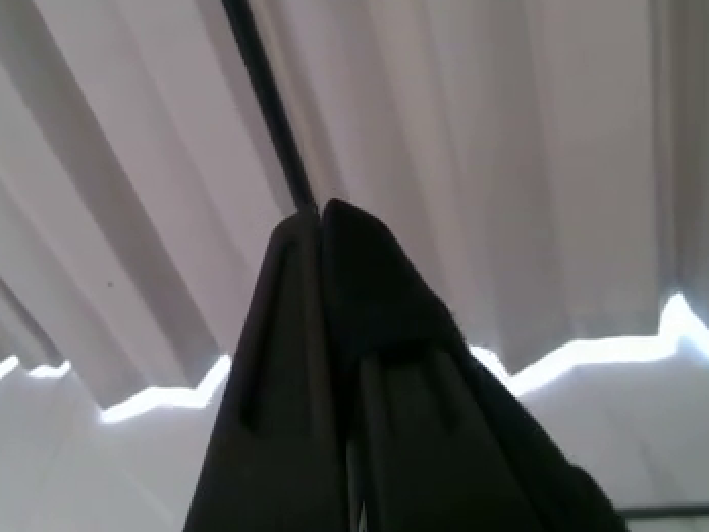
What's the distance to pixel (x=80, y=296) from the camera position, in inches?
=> 57.9 in
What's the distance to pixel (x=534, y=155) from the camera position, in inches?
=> 46.0 in
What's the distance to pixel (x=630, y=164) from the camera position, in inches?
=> 45.2 in
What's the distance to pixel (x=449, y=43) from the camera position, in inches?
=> 41.1 in
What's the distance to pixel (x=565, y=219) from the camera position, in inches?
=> 48.6 in
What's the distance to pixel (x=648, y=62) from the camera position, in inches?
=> 40.8 in
